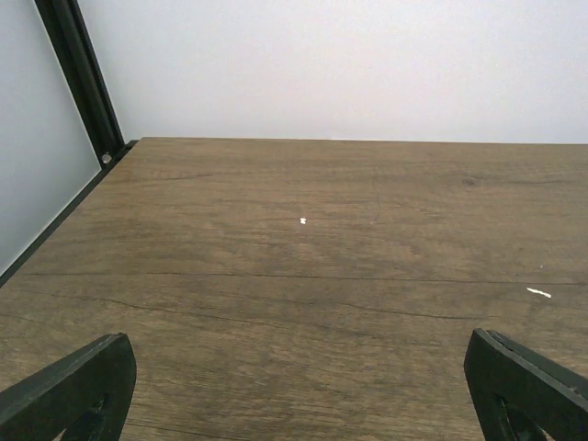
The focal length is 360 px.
* **farther from viewpoint pixel (210,143) vs pixel (412,210):** pixel (210,143)
* **pixel (409,97) camera distance:** 426 mm
* **pixel (518,16) depth from viewpoint:** 368 mm
* **lens-to-pixel (238,197) distance:** 346 mm
* **extra camera distance pixel (464,229) compared to pixel (96,362):** 224 mm
* **Euclidean distance pixel (412,210) to pixel (210,143):** 254 mm
